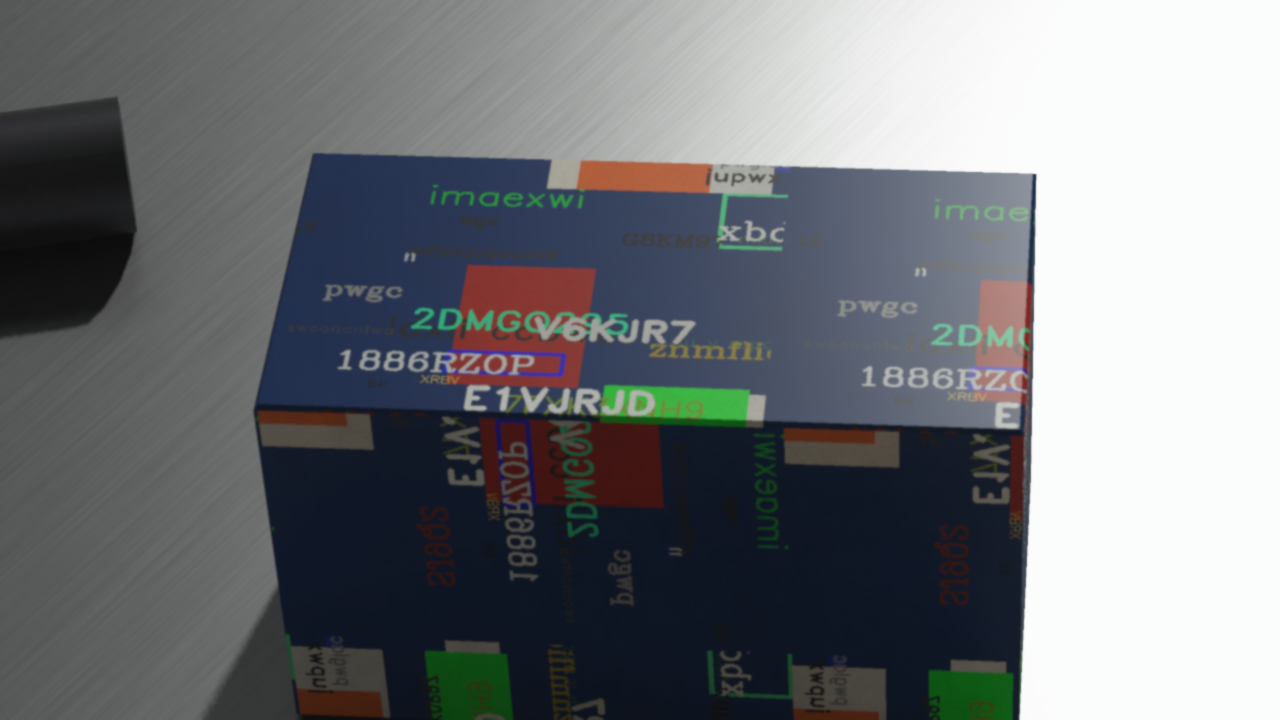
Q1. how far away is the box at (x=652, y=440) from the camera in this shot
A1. around 74.3 cm

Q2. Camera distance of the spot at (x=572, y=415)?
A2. around 74.2 cm

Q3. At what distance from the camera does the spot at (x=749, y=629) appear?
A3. around 77.2 cm

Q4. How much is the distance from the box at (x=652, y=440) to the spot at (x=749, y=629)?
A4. around 4.6 cm

